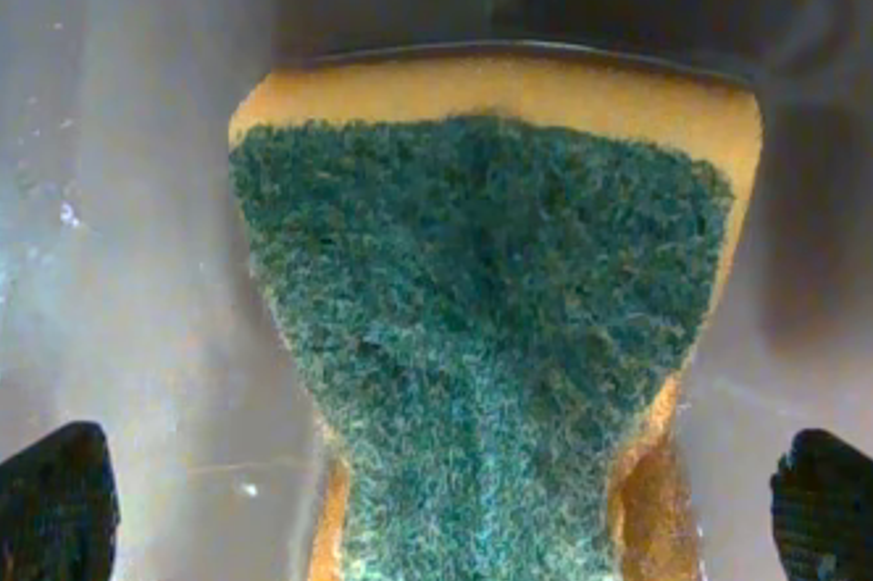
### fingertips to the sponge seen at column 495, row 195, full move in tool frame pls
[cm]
Right 0.6 cm, up 3.5 cm, back 0.1 cm.

